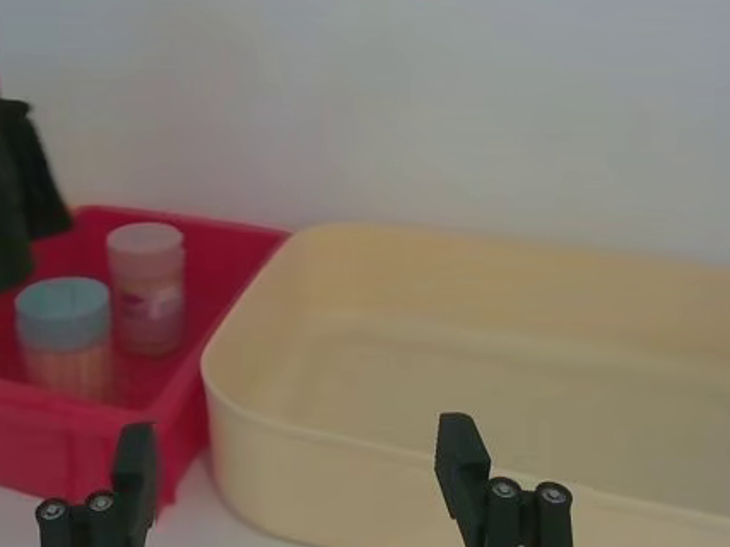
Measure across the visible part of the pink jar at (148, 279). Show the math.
Real span ≈ 8.9 cm
Edges: (143, 223), (155, 354)
Span in pixels = √((155 − 143)² + (354 − 223)²) = 132 px
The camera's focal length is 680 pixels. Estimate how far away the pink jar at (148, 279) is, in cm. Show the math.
Depth = focal length × real span ÷ span in pixels = 680 × 8.9 ÷ 132 = 45.8 cm
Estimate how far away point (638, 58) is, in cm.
43.2
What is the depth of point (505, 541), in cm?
13.5
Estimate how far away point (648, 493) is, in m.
0.360
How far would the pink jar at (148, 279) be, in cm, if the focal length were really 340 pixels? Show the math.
Depth = focal length × real span ÷ span in pixels = 340 × 8.9 ÷ 132 = 22.9 cm
